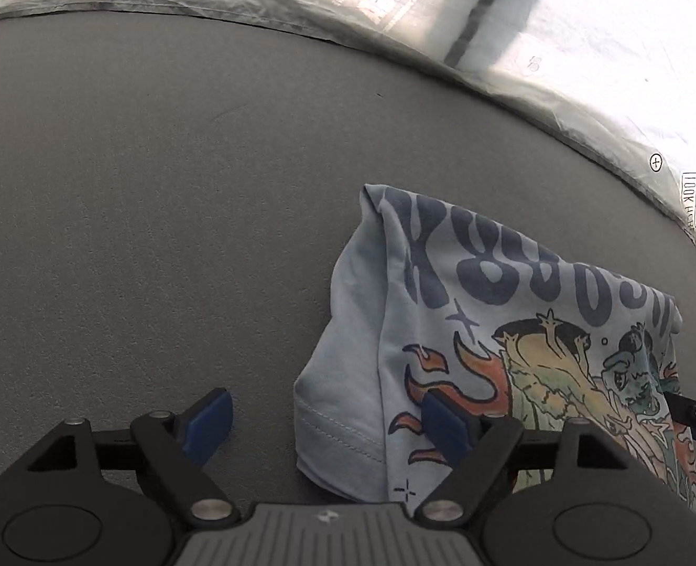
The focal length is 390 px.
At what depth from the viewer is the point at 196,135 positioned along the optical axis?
0.225 meters

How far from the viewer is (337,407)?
145 mm

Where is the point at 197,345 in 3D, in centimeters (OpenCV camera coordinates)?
(-6.6, 2.7, 16.3)

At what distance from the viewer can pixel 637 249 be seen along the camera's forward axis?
35.5 cm

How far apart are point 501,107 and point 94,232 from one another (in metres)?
0.412

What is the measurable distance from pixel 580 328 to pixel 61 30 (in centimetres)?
51.2

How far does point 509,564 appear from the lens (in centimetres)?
4.3

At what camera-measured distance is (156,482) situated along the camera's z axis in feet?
0.222

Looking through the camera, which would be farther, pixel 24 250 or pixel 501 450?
pixel 24 250

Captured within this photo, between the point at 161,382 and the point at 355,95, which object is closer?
the point at 161,382

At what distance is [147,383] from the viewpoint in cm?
14.7

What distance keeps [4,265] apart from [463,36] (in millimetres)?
424

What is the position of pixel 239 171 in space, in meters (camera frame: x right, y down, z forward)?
(-0.063, -0.066, 0.220)

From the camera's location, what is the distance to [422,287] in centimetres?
18.0

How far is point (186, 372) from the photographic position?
0.509 feet

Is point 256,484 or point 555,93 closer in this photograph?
point 256,484

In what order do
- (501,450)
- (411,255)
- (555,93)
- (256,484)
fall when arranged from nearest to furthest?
(501,450) → (256,484) → (411,255) → (555,93)

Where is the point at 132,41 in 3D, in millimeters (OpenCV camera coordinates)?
(-190, -223, 265)

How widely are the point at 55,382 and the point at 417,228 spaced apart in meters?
0.192

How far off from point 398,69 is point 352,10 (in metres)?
0.083

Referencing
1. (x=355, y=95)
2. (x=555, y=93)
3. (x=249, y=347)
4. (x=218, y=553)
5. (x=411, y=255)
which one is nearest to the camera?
(x=218, y=553)

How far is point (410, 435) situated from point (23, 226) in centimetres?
22.0

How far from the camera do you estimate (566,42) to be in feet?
1.017
